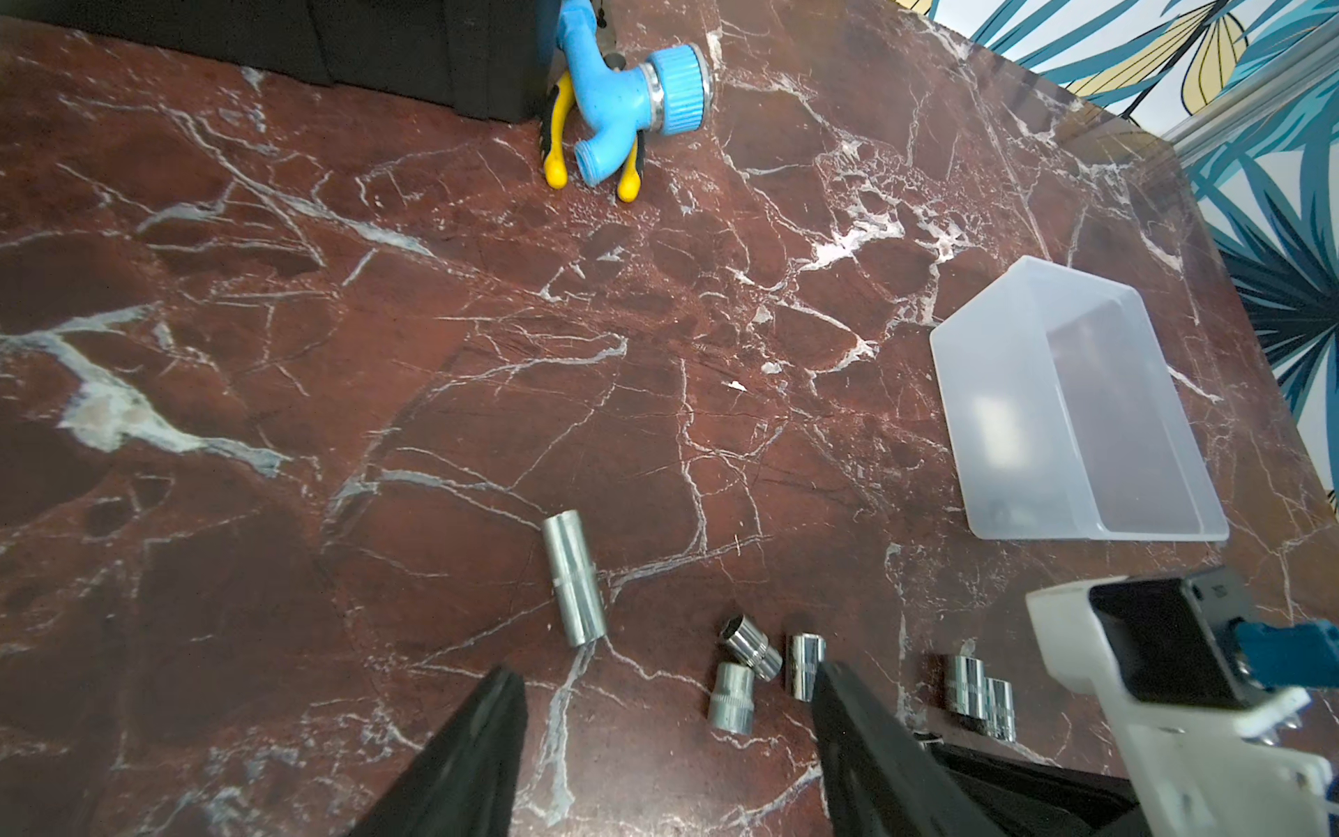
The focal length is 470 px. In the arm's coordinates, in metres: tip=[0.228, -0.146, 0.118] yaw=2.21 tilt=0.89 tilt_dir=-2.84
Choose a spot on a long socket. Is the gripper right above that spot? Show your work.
Long socket: at (575, 580)
Going straight down, the gripper lands at: (572, 645)
Offset right in the image ≈ -0.001 m
Offset up in the image ≈ 0.022 m
Image right, in the arm's axes = (cos(yaw), sin(yaw)) = (cos(2.21), sin(2.21)) = (-0.597, 0.803)
Image up, in the arm's axes = (-sin(yaw), cos(yaw)) = (-0.803, -0.597)
Move = offset right × image right + offset up × image up = -0.001 × (-0.597, 0.803) + 0.022 × (-0.803, -0.597) = (-0.017, -0.014) m
Target = tip + move = (0.228, -0.146) + (-0.017, -0.014) = (0.211, -0.160) m
Distance to move = √((-0.017)² + (-0.014)²) = 0.022 m
Lined up (within 0.02 m)? 0.022 ≥ 0.02, so no
